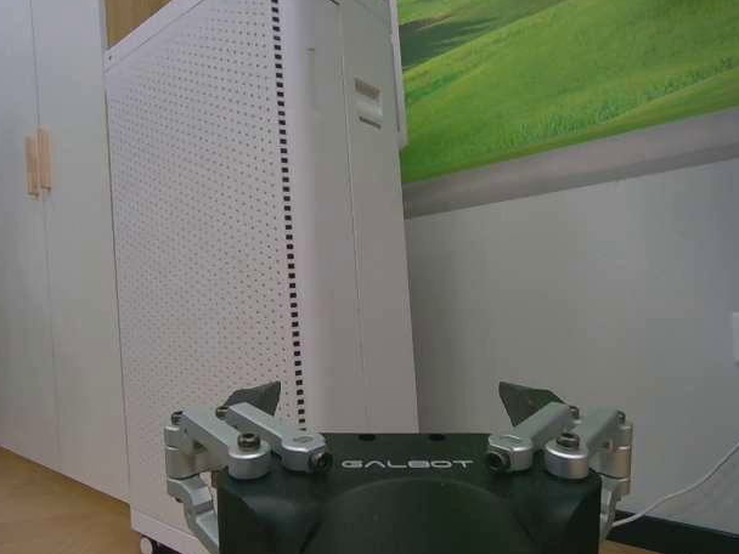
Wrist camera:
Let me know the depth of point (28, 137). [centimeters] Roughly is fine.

135 centimeters

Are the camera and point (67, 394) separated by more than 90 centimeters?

yes

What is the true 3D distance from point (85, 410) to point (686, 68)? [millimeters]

1493 millimeters

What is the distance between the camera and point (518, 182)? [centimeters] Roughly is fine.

102 centimeters

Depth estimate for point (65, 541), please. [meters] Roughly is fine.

1.07 meters

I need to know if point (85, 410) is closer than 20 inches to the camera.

no

